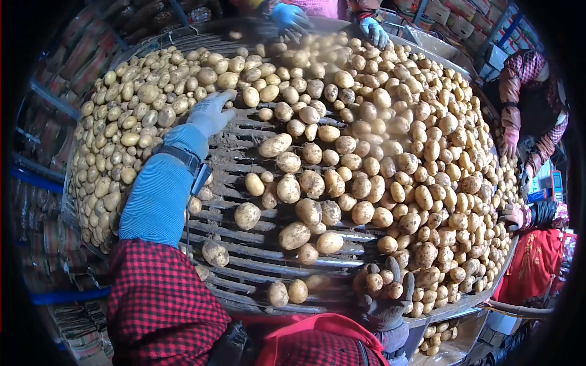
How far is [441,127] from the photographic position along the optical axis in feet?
1.198

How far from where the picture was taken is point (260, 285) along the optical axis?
0.369 metres

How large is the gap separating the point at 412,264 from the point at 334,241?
218 millimetres

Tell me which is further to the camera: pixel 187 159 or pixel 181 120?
pixel 181 120

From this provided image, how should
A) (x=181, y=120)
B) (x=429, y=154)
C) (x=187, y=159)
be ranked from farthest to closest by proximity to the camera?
1. (x=181, y=120)
2. (x=429, y=154)
3. (x=187, y=159)

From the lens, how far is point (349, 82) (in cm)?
41.9

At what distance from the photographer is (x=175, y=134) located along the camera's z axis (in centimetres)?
28.2

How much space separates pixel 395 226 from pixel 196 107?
520 millimetres

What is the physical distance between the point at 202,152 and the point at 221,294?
31.6 centimetres

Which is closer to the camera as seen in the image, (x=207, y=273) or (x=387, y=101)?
(x=207, y=273)

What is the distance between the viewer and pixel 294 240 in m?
0.354

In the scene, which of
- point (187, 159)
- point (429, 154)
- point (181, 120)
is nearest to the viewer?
point (187, 159)

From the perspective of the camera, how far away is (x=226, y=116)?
39.5cm

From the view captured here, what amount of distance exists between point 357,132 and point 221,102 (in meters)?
0.314

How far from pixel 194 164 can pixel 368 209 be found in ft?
1.162

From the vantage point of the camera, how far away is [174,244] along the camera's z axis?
22.9 centimetres

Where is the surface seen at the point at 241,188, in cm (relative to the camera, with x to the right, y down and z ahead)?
(-12.3, 0.3, 41.3)

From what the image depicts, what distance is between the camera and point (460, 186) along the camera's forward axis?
368mm

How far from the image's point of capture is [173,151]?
269 mm

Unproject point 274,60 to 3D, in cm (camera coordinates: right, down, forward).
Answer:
(-7.1, -40.7, 50.3)

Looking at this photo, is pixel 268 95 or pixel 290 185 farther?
pixel 268 95

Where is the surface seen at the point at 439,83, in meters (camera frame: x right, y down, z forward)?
(0.478, -0.344, 0.417)

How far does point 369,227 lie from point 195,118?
45.7 cm
